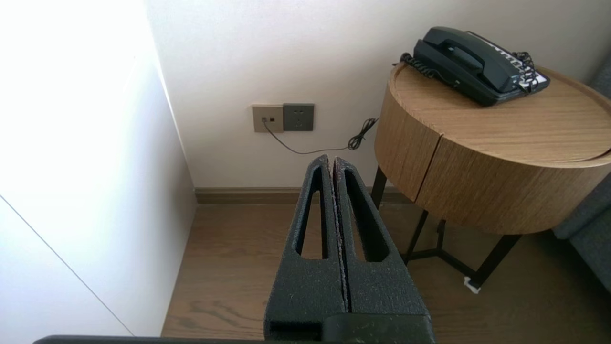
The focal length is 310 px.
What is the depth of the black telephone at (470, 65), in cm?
57.0
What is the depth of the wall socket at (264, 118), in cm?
94.1
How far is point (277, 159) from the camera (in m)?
1.042
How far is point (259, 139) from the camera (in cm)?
98.2
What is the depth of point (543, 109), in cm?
54.6
